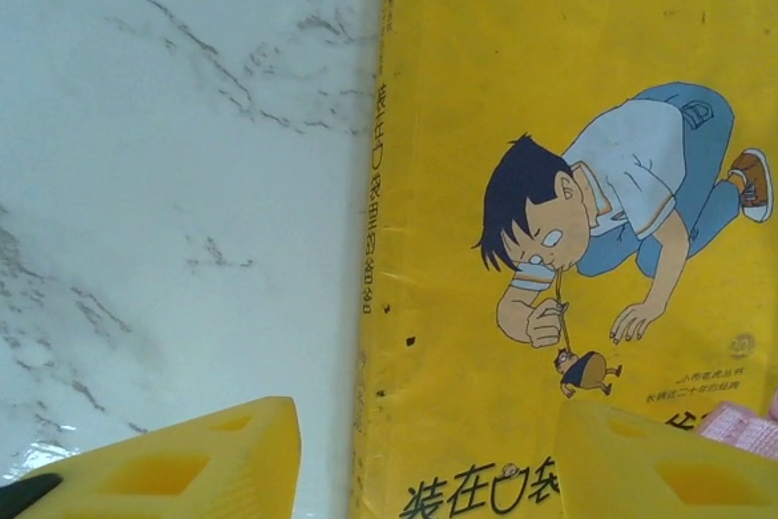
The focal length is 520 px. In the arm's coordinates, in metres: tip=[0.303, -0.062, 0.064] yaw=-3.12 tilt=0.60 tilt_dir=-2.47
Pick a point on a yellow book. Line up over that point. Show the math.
Yellow book: pixel (585, 281)
Where the gripper would land: (337, 344)
Gap right in the image ≈ 0.068 m
Gap up in the image ≈ 0.015 m
Image right, in the arm's axes = (cos(yaw), sin(yaw)) = (cos(-3.12), sin(-3.12)) = (-1.000, -0.022)
Image up, in the arm's axes = (-sin(yaw), cos(yaw)) = (0.022, -1.000)
Move = gap right × image right + gap up × image up = 0.068 × (-1.000, -0.022) + 0.015 × (0.022, -1.000) = (-0.068, -0.016) m
Goal = tip + move = (0.303, -0.062) + (-0.068, -0.016) = (0.235, -0.078) m
Distance to move = √((-0.068)² + (-0.016)²) = 0.070 m
Lined up to begin with (within 0.02 m)? 0.070 ≥ 0.02, so no
